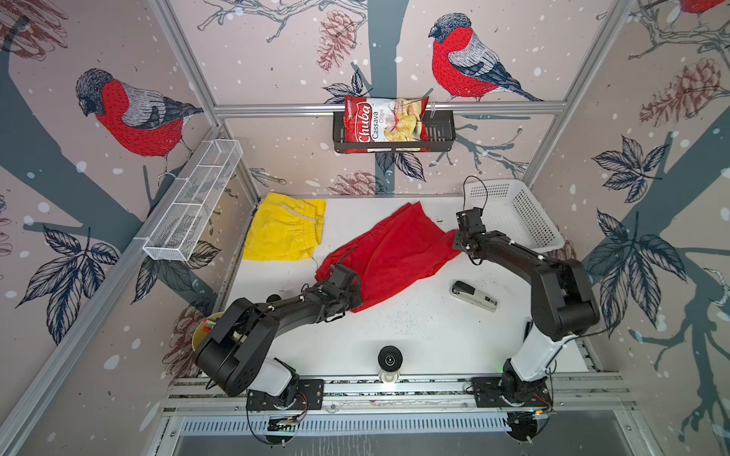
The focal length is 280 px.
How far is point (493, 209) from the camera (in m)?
1.200
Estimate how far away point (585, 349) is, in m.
0.839
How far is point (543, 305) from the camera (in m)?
0.500
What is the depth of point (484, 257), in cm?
69.9
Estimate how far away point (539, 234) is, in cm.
104.7
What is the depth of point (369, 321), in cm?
88.4
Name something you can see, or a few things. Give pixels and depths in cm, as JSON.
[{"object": "grey stapler", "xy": [459, 290], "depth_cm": 90.2}]
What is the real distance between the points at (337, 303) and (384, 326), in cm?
24.4
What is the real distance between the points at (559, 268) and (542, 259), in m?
0.032
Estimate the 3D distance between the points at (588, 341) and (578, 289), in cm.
56.6
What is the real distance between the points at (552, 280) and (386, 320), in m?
0.520
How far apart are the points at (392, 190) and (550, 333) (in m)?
0.884
